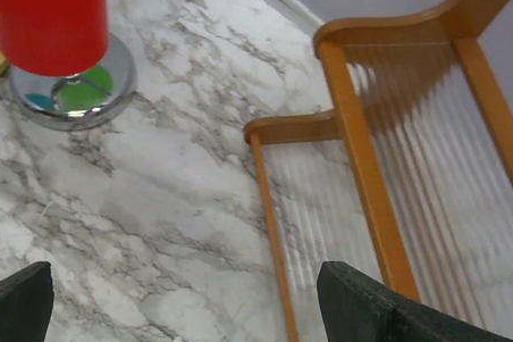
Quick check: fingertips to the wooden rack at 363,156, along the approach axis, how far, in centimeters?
16.3 cm
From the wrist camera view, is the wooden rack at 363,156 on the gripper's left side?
no
